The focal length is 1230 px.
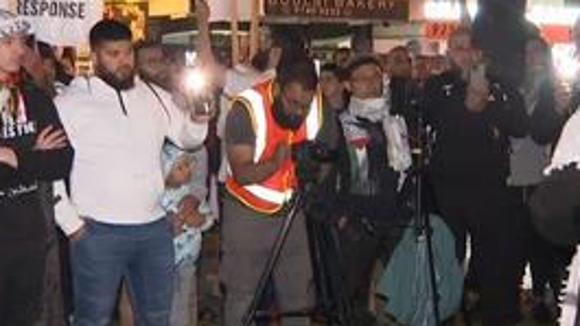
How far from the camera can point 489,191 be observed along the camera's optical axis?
8.63 m

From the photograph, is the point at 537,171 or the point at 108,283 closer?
the point at 108,283

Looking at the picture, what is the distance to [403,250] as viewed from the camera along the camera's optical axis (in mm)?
7694

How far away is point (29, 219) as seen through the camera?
6.25m

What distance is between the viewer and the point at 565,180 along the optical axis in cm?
402

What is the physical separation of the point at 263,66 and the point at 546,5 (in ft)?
108

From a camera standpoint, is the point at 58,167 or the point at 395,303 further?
the point at 395,303

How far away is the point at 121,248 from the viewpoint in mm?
6804

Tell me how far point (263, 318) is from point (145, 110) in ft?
8.02

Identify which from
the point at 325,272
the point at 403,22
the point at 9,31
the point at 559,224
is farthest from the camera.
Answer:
the point at 403,22

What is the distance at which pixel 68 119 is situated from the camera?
22.0 ft

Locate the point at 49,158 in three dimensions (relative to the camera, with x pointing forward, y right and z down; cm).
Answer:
(623, -123, -2)

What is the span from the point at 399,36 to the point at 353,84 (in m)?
26.3

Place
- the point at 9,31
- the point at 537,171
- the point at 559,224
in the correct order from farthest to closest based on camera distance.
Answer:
the point at 537,171
the point at 9,31
the point at 559,224

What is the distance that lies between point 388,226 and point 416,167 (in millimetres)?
468

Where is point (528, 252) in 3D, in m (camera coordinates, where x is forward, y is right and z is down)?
(9.37, 1.81, 0.68)

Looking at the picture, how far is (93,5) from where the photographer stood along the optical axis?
953cm

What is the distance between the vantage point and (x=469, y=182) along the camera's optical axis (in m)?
8.64

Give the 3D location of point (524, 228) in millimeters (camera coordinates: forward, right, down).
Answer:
(8736, 1659, 465)

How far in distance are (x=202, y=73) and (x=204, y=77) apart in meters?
0.06

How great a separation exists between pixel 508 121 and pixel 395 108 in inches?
96.8

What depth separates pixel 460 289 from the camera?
7.72 meters

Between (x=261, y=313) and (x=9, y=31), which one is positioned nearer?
(x=9, y=31)
